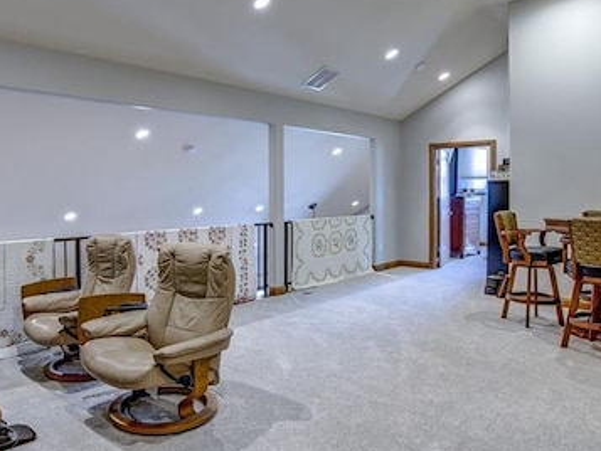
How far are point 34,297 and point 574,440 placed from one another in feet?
13.2

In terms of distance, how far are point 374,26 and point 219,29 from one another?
2.02 metres

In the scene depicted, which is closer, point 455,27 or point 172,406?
point 172,406

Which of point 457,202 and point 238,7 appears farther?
point 457,202

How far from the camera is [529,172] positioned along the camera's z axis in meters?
6.34

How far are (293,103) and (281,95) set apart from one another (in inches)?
11.0

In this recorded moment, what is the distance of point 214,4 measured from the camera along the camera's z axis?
172 inches

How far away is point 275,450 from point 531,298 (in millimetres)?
3853

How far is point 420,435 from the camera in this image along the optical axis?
297 centimetres

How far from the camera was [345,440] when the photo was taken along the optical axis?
2883 millimetres

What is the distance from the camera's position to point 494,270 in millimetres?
7016

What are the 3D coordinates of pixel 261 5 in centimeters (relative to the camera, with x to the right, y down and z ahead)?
(-39, -216, 465)

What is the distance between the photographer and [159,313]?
134 inches

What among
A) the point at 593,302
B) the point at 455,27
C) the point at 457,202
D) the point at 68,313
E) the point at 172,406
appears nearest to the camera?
the point at 172,406

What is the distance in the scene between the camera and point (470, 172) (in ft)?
39.7

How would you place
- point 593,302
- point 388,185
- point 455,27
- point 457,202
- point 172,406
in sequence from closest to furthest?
point 172,406
point 593,302
point 455,27
point 388,185
point 457,202

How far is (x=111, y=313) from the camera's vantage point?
3.57 m

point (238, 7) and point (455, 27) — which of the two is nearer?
point (238, 7)

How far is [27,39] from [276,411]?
11.9 ft

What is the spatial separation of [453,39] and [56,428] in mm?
6638

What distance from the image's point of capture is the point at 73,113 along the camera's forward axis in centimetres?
515

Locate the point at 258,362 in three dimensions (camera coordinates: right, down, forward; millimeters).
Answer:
(-366, 1129, 4102)

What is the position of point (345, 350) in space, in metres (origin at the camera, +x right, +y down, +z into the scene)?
(0.38, 1.10, 4.46)
